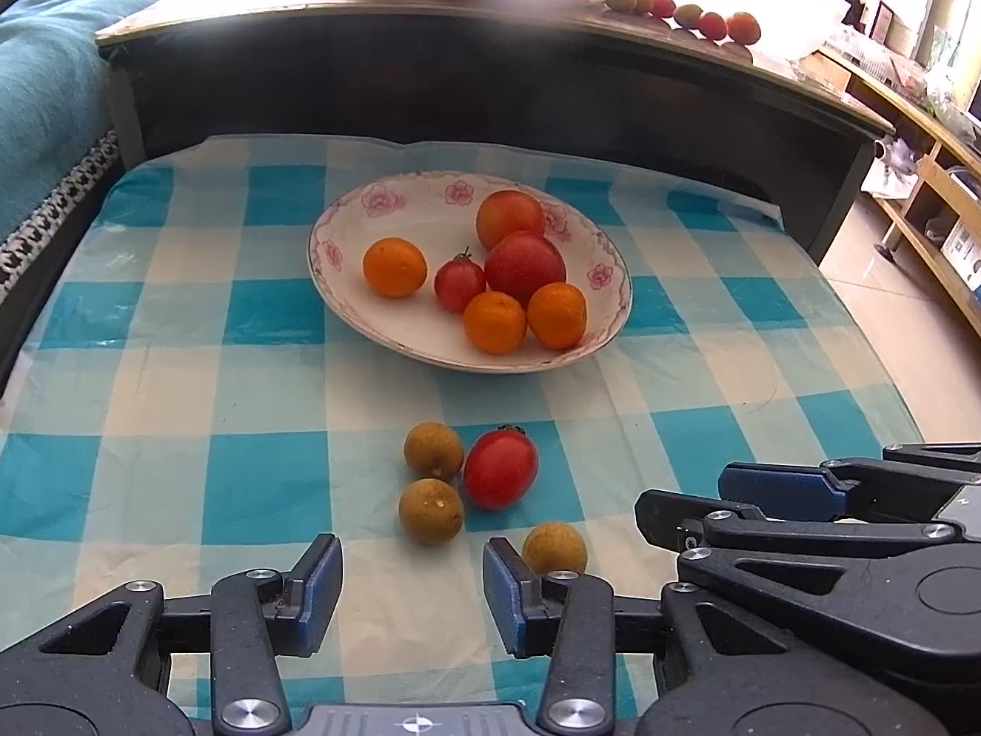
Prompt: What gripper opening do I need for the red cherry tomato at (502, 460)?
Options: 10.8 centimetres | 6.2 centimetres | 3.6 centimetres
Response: 3.6 centimetres

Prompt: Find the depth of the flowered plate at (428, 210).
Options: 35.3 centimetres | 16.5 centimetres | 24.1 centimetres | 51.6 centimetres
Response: 35.3 centimetres

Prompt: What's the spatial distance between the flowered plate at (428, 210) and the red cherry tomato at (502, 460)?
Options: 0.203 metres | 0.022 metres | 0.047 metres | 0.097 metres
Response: 0.203 metres

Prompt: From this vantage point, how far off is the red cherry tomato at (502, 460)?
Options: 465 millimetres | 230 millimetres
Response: 230 millimetres

